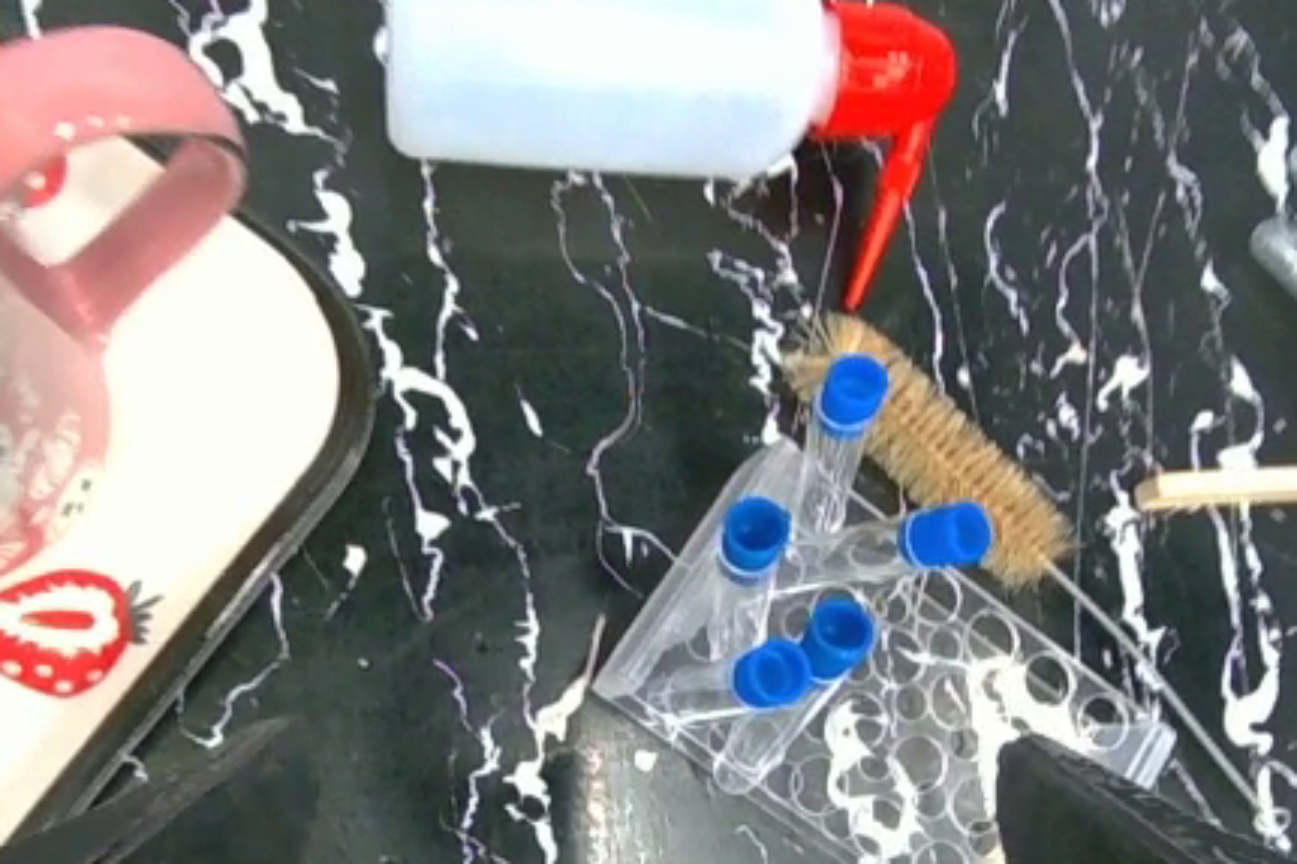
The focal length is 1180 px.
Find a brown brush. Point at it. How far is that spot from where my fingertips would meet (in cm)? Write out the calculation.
Where the fingertips would meet: at (660, 757), depth ≈ 14.9 cm
Brown brush: at (928, 465), depth ≈ 31.9 cm
Forward = object depth − fingertip depth = 31.9 − 14.9 = 17.0 cm
Right of the fingertips ≈ 7.1 cm
Down from the fingertips ≈ -5.7 cm
Total distance = √(forward² + right² + down²) = √(17.0² + 7.1² + (-5.7)²) = 19.3 cm
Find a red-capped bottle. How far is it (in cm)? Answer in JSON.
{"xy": [579, 70], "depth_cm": 27.7}
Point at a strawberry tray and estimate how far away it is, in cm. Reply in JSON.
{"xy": [191, 549], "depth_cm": 27.9}
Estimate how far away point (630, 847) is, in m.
0.30
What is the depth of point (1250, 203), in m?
0.38
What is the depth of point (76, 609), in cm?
27.4
